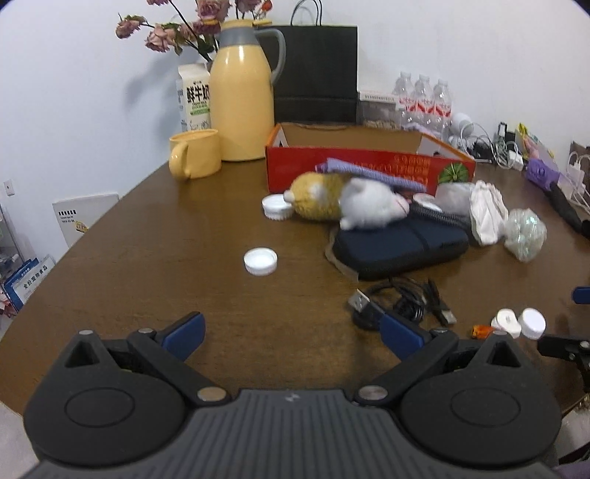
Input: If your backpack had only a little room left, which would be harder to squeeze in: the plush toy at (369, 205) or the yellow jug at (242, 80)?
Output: The yellow jug.
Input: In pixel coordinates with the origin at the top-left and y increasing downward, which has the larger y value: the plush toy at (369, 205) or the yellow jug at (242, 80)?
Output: The plush toy.
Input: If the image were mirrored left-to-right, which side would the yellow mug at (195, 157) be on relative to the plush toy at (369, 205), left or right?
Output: Right.
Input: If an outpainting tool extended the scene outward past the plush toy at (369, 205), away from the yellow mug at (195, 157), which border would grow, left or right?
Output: Right.
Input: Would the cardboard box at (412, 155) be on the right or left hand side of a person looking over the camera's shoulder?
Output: Right.
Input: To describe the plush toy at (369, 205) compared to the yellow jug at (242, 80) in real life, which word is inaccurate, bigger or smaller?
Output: Bigger.
